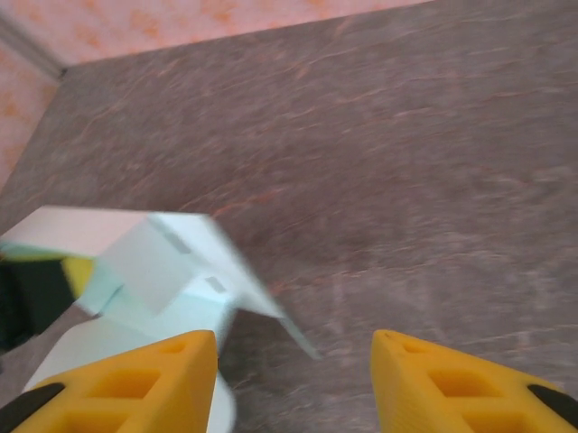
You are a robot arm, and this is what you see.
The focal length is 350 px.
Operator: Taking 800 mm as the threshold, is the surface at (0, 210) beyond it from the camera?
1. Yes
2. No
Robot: 2
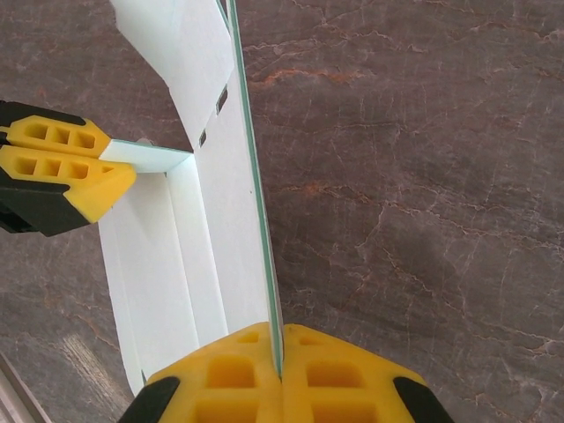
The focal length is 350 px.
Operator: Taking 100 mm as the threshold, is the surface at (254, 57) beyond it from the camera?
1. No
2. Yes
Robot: 2
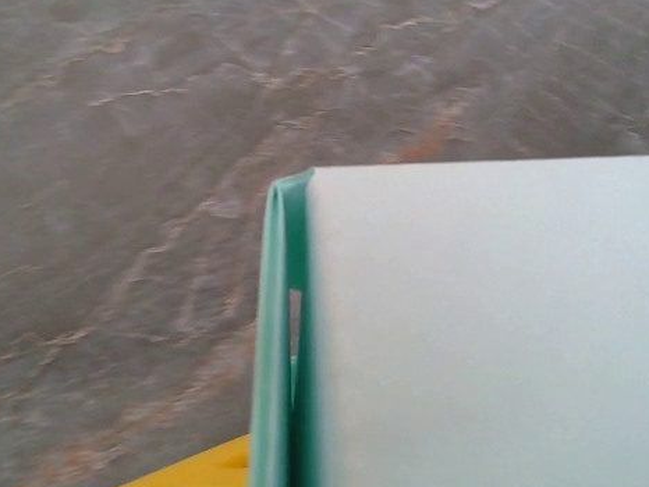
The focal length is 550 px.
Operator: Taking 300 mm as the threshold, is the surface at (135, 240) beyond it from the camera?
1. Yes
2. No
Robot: 2
